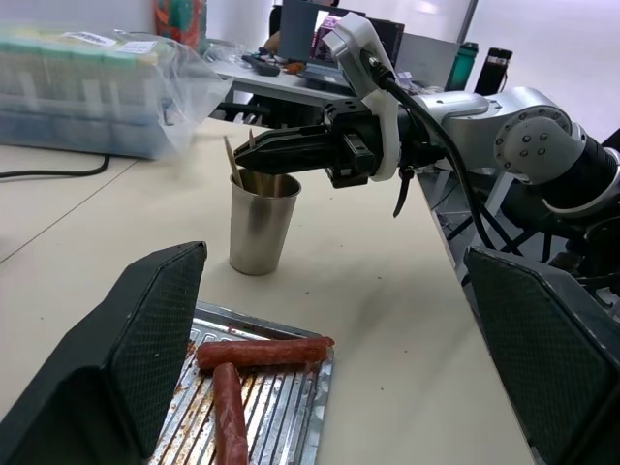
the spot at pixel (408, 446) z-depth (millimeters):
232
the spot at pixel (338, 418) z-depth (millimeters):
240
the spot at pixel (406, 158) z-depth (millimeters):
313
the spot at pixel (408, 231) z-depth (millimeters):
485
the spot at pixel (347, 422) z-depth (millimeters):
239
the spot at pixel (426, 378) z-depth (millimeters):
281
